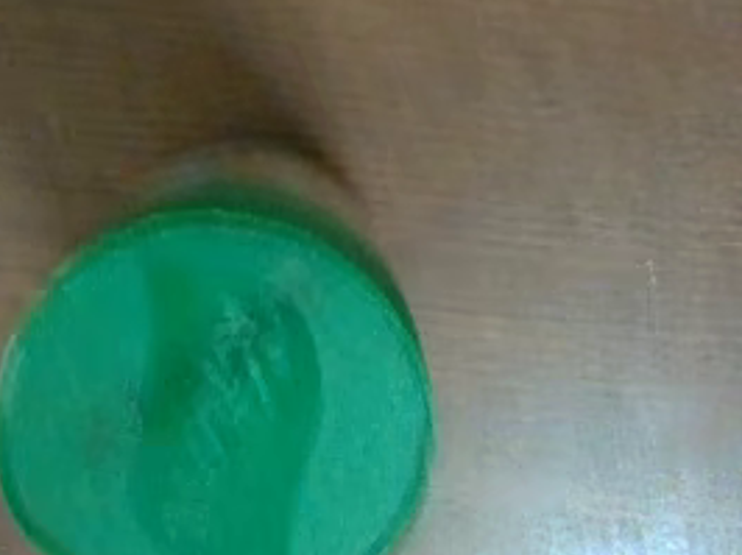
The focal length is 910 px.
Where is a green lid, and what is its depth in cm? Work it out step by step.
Location: (216, 380)
Endpoints: (15, 517), (409, 320)
Apparent size = √((409 - 15)² + (517 - 320)²) = 441 px
Real size ≈ 6.3 cm
Distance = focal length × real size / apparent size = 910 × 6.3 / 441 = 13.0 cm
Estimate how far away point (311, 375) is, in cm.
12.6
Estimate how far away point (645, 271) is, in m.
0.212
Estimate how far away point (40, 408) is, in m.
0.128
